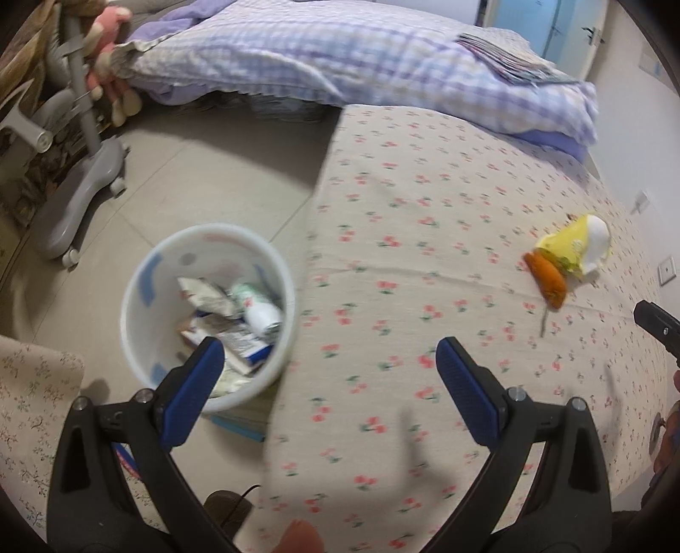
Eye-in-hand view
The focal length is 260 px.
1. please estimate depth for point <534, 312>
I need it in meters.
0.20
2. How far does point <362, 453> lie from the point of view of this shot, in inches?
6
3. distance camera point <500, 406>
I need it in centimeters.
6
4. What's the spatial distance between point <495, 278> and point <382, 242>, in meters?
0.12
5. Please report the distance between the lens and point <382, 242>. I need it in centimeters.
24
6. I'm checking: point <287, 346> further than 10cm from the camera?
Yep.
